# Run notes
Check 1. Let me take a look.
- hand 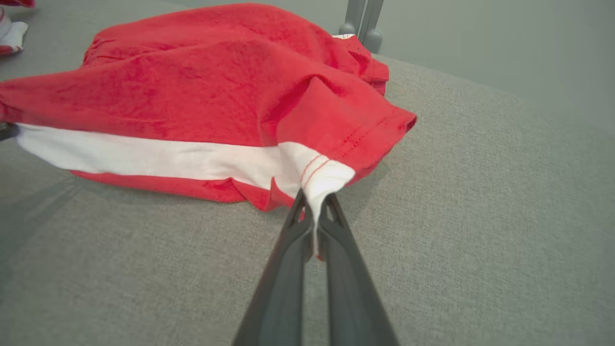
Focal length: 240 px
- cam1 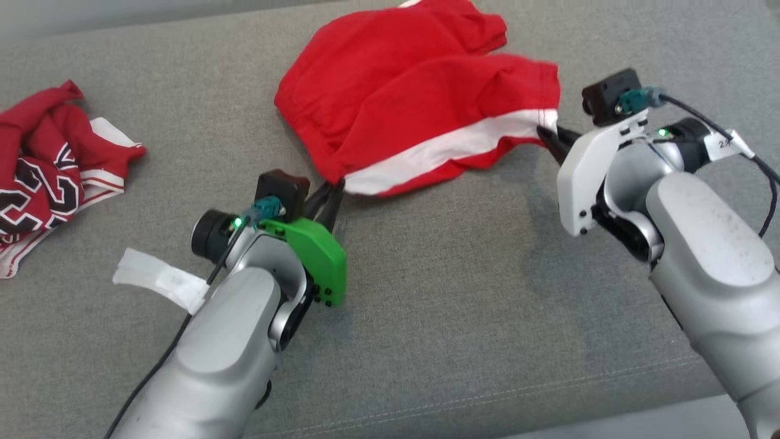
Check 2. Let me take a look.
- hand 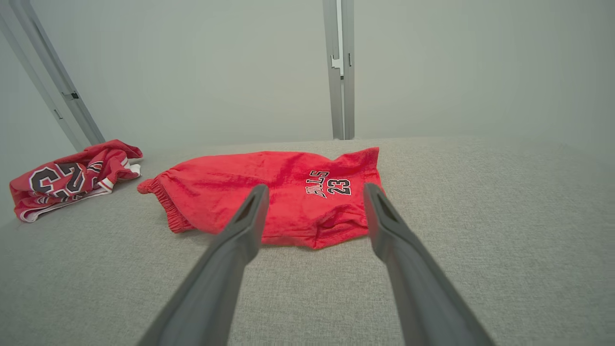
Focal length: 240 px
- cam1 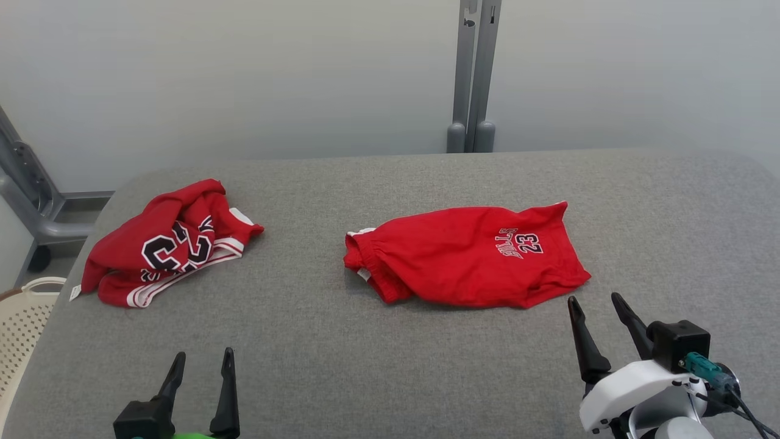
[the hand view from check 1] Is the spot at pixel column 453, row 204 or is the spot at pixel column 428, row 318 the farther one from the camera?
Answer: the spot at pixel column 453, row 204
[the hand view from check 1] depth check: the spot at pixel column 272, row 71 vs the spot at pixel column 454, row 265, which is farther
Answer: the spot at pixel column 454, row 265
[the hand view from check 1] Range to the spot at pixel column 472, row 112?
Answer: about 281 millimeters
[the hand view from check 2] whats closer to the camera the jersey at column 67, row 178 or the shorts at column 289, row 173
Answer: the shorts
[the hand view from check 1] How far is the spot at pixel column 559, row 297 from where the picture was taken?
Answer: about 190 millimeters
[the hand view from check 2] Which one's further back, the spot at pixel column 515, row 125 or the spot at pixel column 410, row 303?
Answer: the spot at pixel column 515, row 125
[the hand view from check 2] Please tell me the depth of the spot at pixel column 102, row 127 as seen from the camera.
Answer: about 962 millimeters
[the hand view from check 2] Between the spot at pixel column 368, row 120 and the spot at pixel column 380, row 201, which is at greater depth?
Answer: the spot at pixel column 368, row 120
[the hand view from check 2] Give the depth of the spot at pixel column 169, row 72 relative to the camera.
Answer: about 800 millimeters
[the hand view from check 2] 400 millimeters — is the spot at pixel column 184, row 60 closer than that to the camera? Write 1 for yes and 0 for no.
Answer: 0
